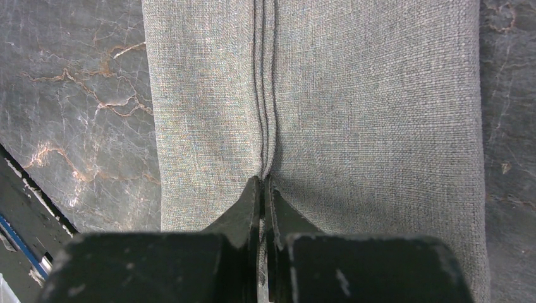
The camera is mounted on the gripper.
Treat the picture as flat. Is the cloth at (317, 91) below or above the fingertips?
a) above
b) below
a
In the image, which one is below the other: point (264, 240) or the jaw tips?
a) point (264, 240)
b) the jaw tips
a
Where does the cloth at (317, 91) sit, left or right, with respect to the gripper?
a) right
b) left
a
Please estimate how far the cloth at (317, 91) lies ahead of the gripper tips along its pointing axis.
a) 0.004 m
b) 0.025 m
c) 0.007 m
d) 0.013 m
b
